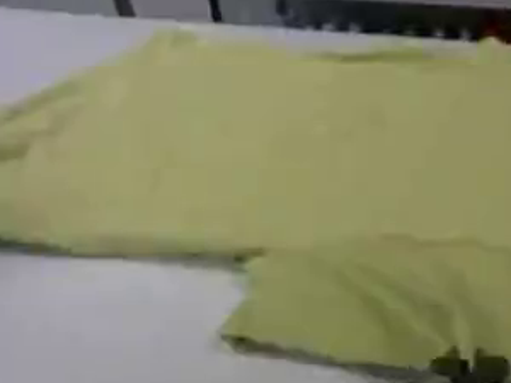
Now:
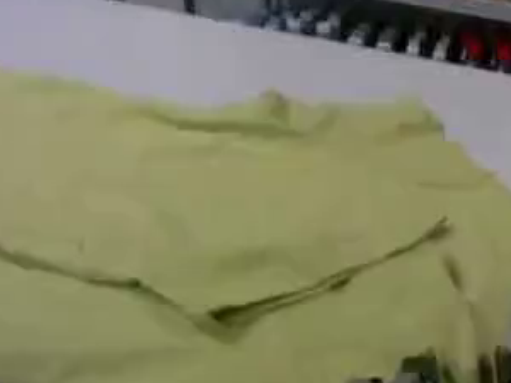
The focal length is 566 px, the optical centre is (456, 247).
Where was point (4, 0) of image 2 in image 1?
[90, 30]
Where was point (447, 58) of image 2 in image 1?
hidden
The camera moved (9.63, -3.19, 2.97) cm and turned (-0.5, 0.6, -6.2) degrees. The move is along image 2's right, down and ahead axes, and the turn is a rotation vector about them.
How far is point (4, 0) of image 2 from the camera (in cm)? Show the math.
Same point in image 1: (90, 30)
Lens distortion: too large to triangulate
Depth ≈ 63.1 cm
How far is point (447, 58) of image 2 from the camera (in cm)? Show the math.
Same point in image 1: hidden, so can't triangulate
Depth ≈ 140.0 cm
